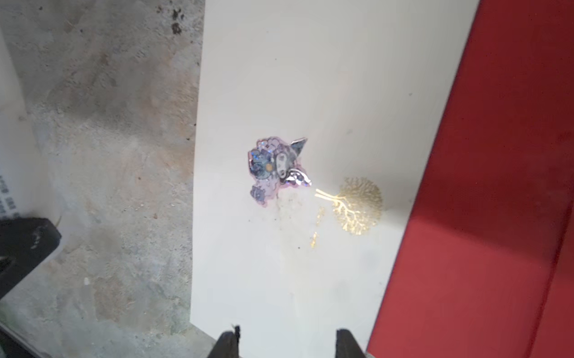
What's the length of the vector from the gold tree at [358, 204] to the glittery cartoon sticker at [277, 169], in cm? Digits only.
4.1
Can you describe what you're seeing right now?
I see a shiny purple and blue cartoon sticker and a gold tree design on a white sheet, with a red panel to the right and a mottled grey surface to the left.
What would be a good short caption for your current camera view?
A cartoon sticker beside a gold tree on a white sheet.
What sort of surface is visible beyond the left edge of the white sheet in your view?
It is a mottled, stained grey surface that looks like concrete.
